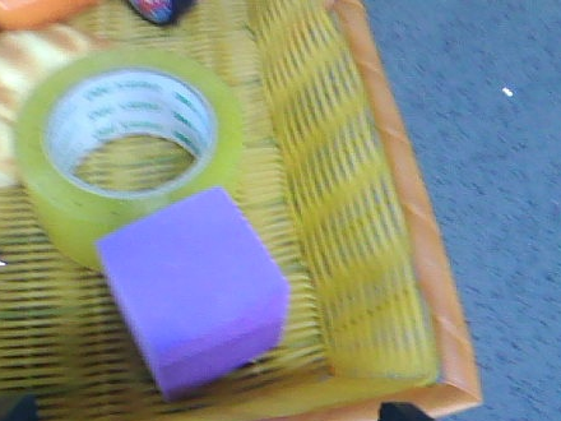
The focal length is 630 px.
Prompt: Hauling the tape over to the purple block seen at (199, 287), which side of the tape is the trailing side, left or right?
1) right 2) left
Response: 2

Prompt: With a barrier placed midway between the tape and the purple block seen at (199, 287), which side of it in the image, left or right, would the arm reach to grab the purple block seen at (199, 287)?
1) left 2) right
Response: 2

